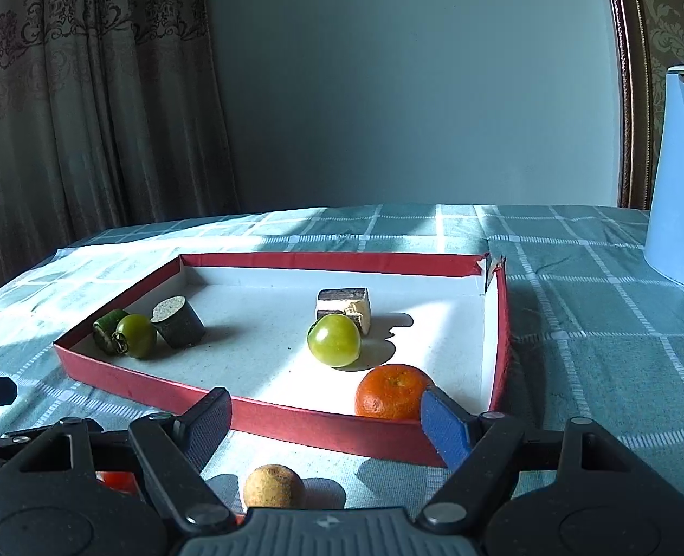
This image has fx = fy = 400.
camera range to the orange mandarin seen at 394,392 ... 0.193 metres
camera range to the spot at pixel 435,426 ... 0.116 metres
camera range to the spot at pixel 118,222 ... 0.977 metres
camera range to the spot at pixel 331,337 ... 0.256 metres
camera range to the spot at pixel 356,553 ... 0.047 metres
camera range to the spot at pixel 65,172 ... 0.822 metres
